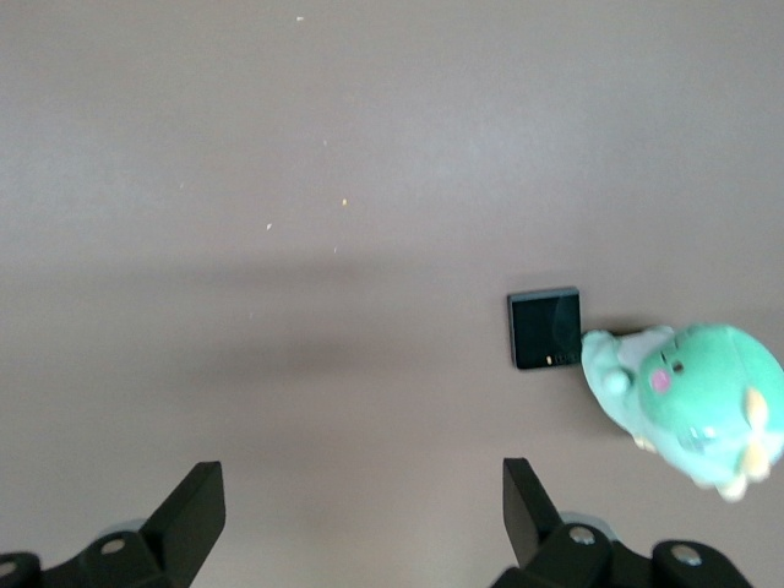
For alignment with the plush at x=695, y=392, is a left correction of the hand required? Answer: no
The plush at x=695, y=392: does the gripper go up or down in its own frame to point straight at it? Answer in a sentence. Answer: In gripper coordinates, the vertical direction toward the plush at x=695, y=392 is down.
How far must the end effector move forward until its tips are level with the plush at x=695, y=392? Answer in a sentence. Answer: Depth-wise, along the approach, the plush at x=695, y=392 lies in front of the fingers by 17 cm.
